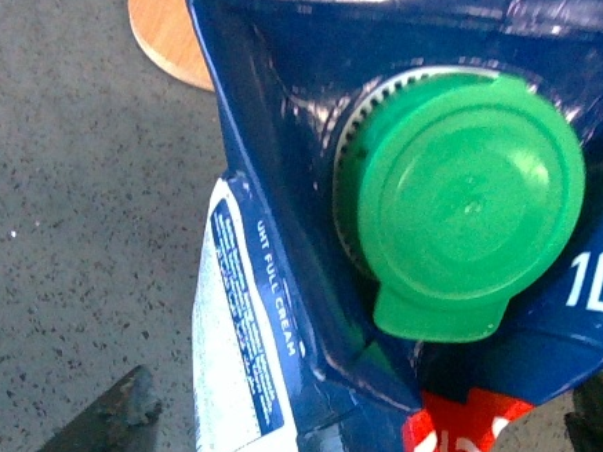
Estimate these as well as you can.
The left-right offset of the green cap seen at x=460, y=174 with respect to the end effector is 1 centimetre right.
